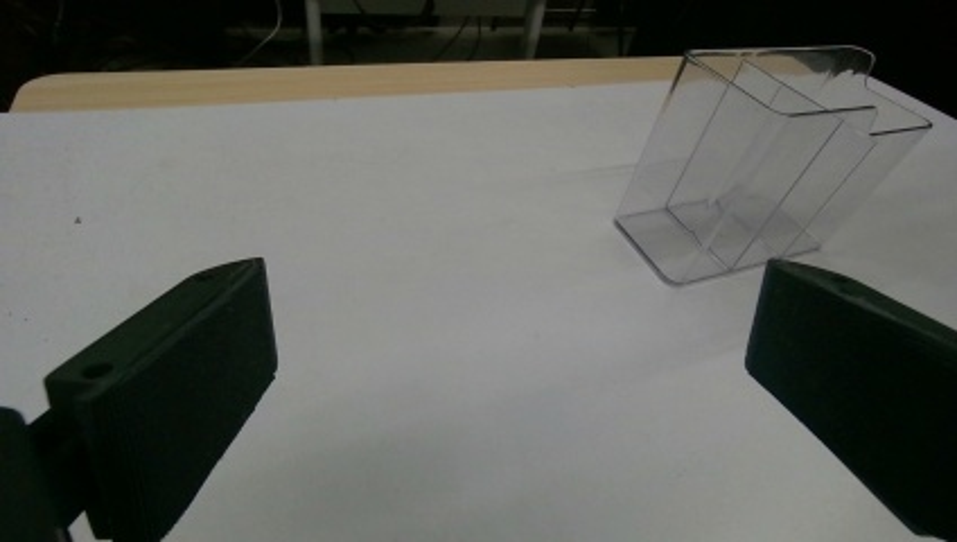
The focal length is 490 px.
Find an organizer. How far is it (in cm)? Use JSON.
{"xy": [759, 170], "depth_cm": 21.1}
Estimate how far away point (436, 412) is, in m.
0.20
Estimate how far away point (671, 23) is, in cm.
129.1
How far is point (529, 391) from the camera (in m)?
0.21
